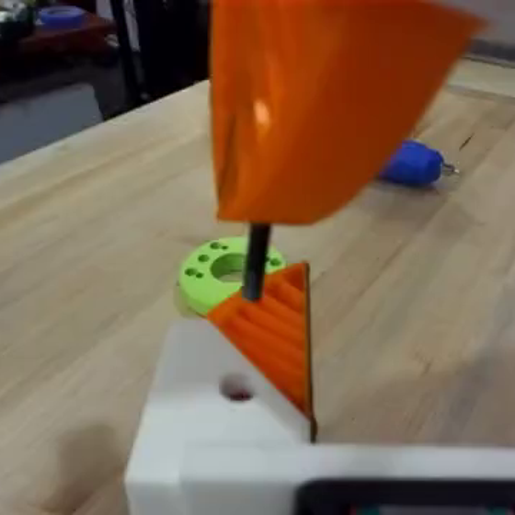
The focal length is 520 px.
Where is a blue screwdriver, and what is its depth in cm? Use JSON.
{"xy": [417, 166], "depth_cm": 54.5}
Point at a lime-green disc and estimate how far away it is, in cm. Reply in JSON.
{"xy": [211, 283], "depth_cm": 40.9}
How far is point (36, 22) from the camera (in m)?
1.400
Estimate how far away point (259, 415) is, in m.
0.138
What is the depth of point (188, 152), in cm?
62.8
